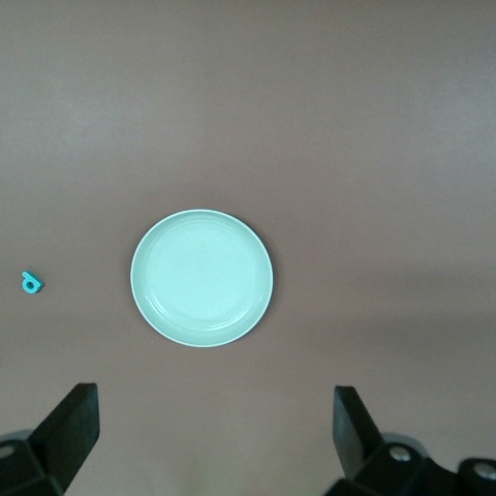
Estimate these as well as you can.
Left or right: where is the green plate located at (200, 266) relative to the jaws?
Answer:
Left
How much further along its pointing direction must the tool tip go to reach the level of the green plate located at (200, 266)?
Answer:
Around 414 millimeters
